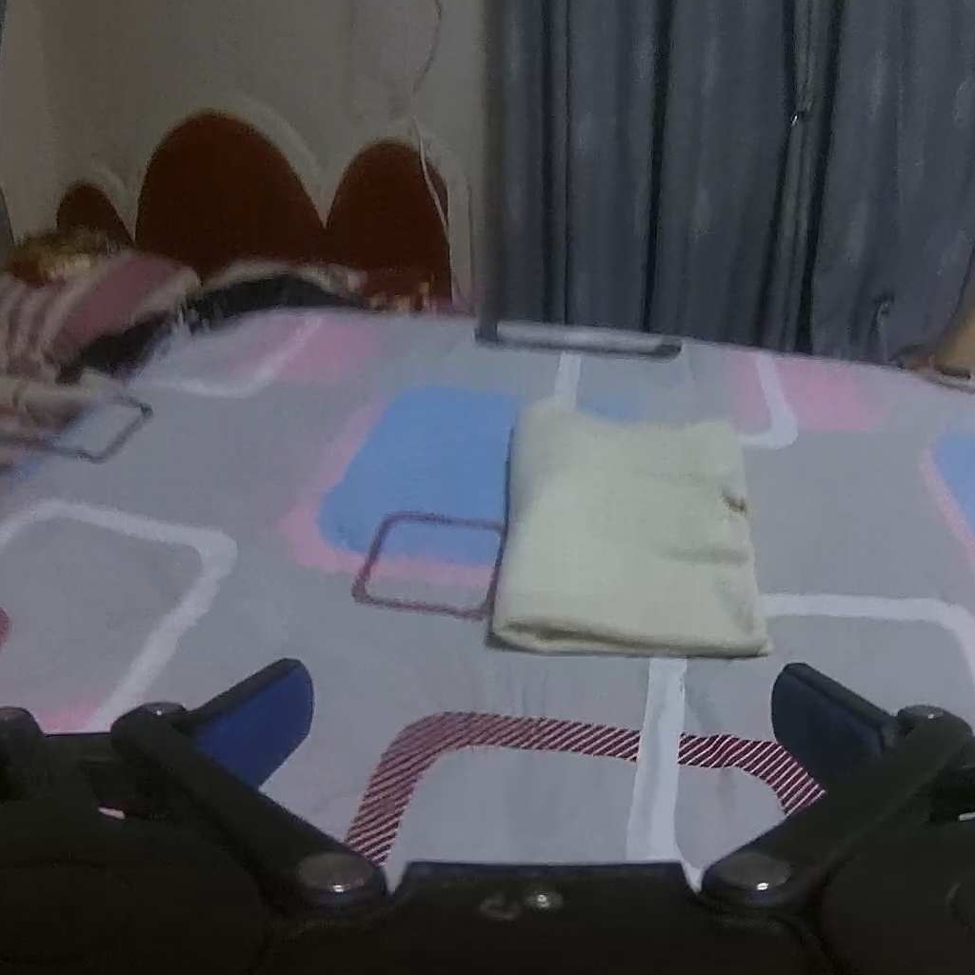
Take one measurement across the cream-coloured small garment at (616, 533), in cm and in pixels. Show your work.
Actual span ≈ 17.4 cm
Endpoints: (510, 522), (751, 549)
Span in the image = √((751 - 510)² + (549 - 522)²) = 243 px
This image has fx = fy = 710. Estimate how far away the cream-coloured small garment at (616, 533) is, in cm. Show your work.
Distance from the camera = focal length × actual span / span in the image = 710 × 17.4 / 243 = 50.8 cm
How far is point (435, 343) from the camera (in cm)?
82.4
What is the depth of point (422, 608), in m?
0.47
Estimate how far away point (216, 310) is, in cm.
126.6
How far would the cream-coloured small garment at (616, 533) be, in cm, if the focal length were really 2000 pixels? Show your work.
Distance from the camera = focal length × actual span / span in the image = 2000 × 17.4 / 243 = 143.2 cm
